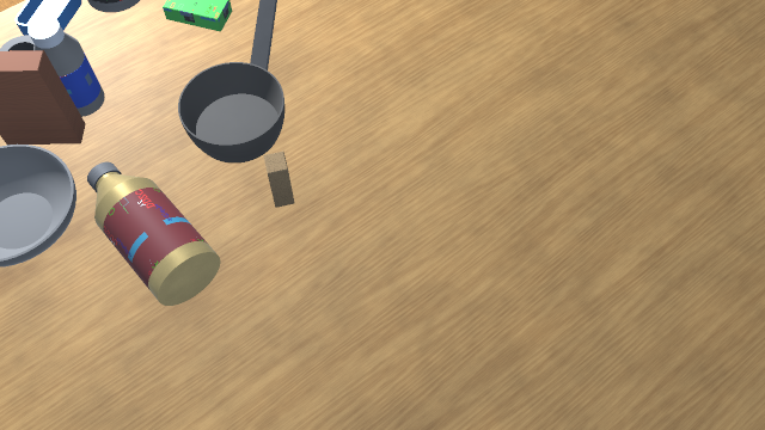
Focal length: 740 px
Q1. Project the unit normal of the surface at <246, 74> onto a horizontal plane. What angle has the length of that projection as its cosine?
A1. ~7°

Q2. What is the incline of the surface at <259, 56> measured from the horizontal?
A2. ~1°

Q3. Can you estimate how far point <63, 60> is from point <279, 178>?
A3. ~251 millimeters

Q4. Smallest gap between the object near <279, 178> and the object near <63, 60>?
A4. ~222 millimeters

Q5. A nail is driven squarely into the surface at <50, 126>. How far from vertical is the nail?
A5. ~90°

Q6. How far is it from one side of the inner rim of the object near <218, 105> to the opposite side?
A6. ~105 millimeters

